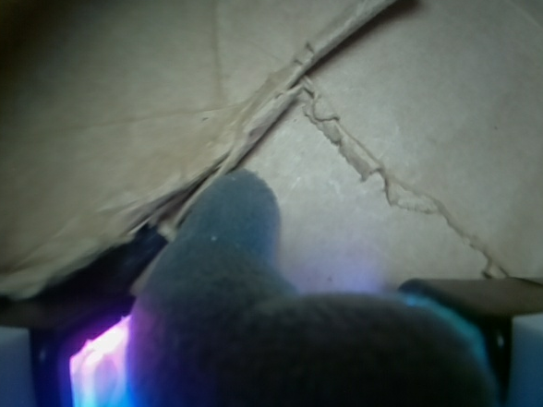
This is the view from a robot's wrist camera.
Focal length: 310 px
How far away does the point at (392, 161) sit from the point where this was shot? Approximately 71 mm
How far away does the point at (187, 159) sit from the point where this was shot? Approximately 69 mm
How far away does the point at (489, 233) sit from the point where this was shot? Approximately 69 mm
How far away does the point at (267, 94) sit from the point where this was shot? Approximately 71 mm
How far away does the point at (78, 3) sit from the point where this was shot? Approximately 80 mm
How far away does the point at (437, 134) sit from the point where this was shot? Approximately 72 mm
